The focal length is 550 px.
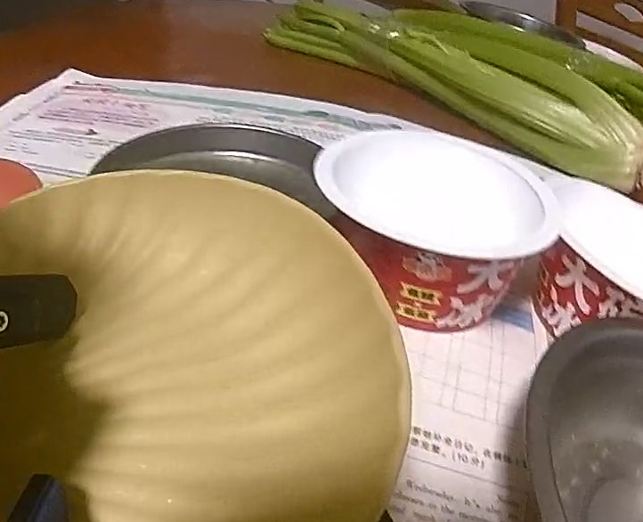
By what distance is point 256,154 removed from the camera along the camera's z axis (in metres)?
0.34

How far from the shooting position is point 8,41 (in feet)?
1.87

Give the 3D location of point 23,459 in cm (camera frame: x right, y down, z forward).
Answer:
(-7.9, 5.3, 12.4)

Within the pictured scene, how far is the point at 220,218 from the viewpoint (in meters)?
0.17

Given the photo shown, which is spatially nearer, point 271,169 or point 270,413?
point 270,413

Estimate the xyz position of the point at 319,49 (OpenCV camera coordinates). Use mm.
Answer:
(6, -220, 541)

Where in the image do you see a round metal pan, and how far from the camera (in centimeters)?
(208, 149), 33.7 centimeters

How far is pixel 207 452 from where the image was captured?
127mm

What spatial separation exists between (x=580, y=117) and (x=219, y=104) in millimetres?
283

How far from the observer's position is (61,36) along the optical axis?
22.74 inches

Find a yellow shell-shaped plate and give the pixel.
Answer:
(208,362)

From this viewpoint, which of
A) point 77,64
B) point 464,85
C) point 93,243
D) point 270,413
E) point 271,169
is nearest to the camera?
point 270,413

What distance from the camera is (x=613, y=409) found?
0.639 feet

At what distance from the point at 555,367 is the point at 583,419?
36 mm

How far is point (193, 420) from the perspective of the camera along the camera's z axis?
13.4 cm

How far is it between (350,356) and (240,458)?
0.04 m

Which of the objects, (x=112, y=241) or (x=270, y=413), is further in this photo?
(x=112, y=241)

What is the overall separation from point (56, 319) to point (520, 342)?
19.5 centimetres

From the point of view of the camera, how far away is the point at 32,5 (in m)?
0.99
